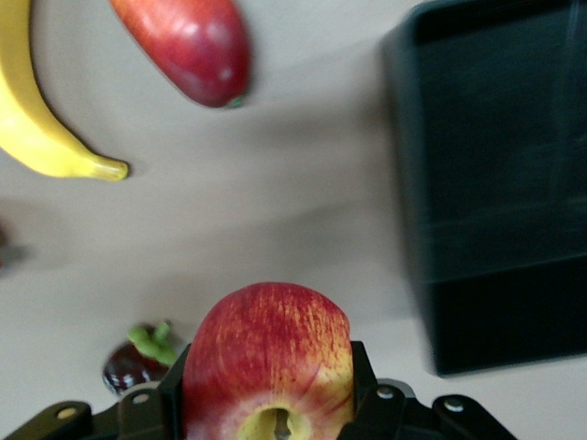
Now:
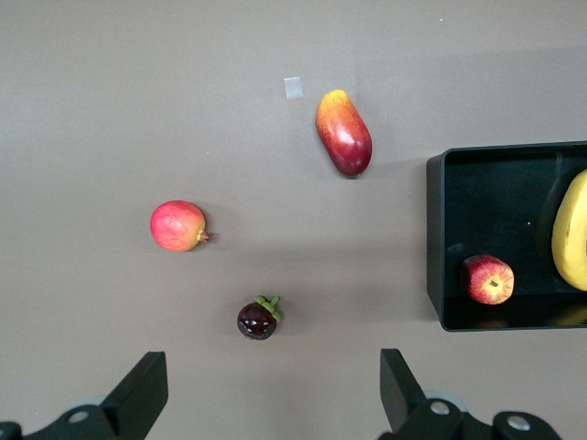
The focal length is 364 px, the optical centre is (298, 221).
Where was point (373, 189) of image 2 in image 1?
[280, 120]
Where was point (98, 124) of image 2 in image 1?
out of view
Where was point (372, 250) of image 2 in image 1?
[302, 230]
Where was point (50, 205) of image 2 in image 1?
out of view
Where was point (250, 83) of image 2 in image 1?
out of view
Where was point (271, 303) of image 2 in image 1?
[155, 337]
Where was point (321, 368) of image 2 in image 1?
hidden
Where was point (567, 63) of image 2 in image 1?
out of view
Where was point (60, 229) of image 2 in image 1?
out of view
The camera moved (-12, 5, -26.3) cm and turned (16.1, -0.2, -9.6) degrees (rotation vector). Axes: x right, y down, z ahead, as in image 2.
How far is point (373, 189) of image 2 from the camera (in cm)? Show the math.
In image 1: (280, 120)
Lens distortion: small
Corrected for the turn = (280, 120) rotated by (-16.1, 0.2, 9.6) degrees = (290, 223)
Shift in x = 290 − 373 = -83 px
Pixels from centre = 290 − 298 = -8 px
Depth = (focal length × move right − pixels from centre × move ahead) / shift = (364 × (-12) − (-8) × (-26.3)) / (-83) = (-4368 − 210.4) / (-83) = -4578.4 / (-83) = 55.2 cm
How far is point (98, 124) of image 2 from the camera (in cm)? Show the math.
In image 1: out of view, so can't triangulate
Depth ≈ 55.8 cm
